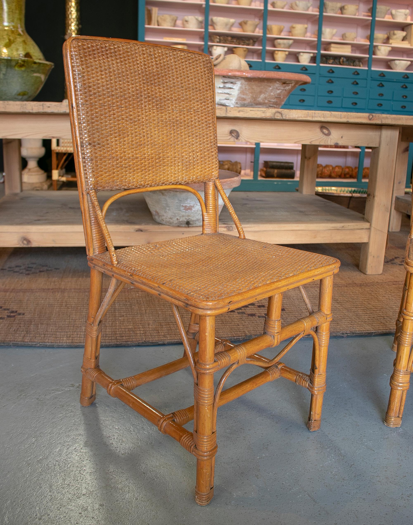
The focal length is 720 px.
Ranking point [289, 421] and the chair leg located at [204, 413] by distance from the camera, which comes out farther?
point [289, 421]
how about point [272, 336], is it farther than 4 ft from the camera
yes
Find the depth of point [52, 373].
approx. 6.9 ft
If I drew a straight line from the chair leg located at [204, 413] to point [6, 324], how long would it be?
approx. 3.3 ft
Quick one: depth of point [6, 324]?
approx. 7.8 ft
